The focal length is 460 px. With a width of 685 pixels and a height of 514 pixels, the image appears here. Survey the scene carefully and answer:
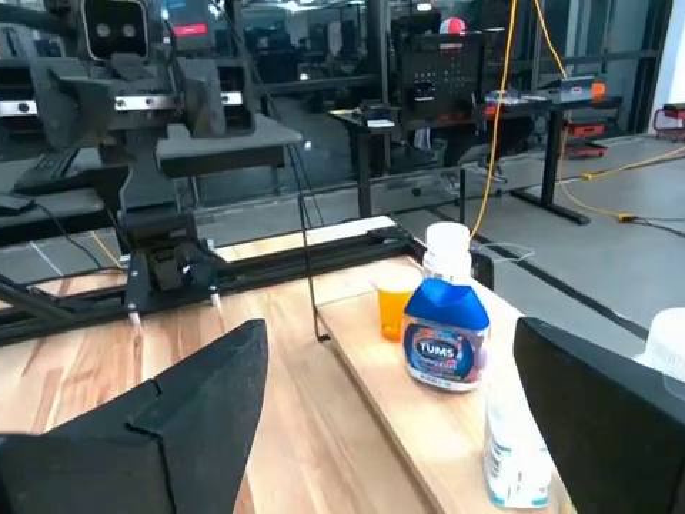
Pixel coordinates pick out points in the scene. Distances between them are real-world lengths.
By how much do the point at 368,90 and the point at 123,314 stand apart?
3.32m

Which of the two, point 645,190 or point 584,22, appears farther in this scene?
point 584,22

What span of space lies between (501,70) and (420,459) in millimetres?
2604

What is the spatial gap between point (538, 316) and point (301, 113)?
2.34 m

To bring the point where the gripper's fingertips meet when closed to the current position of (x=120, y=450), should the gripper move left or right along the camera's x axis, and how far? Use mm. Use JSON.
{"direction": "left", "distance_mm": 38}

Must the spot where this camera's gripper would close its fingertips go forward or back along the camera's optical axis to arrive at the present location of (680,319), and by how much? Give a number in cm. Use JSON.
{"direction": "forward", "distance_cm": 13.2}

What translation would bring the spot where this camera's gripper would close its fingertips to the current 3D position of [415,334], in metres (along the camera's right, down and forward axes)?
(0.047, 0.045, 0.269)

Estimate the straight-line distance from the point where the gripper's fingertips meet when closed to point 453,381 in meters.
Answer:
0.29

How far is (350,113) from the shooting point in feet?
8.76

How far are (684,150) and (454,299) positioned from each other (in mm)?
4952

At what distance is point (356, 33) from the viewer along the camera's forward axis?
3.49 meters

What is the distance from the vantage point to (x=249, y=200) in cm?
361.7

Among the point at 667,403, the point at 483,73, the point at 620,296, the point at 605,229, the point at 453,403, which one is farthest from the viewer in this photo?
the point at 605,229

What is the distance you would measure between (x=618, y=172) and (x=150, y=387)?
4.41m

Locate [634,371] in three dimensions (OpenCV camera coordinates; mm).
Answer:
(48, 19, 74)

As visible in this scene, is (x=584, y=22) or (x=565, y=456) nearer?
(x=565, y=456)

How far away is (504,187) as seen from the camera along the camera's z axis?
11.594ft

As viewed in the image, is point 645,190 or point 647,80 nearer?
point 645,190

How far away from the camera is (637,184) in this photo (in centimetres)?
343.2

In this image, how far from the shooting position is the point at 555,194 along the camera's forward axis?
338.2cm

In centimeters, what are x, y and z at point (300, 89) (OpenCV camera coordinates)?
(-31.1, -124.8, 345.2)

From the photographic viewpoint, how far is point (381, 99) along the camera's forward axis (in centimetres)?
365.5

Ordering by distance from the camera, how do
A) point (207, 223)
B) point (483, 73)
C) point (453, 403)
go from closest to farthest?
point (453, 403) < point (483, 73) < point (207, 223)

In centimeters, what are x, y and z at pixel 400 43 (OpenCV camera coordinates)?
(27.4, -100.8, 217.5)

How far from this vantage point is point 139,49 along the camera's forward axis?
1.239 ft

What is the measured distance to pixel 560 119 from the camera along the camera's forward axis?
2965mm

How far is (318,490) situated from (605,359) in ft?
1.11
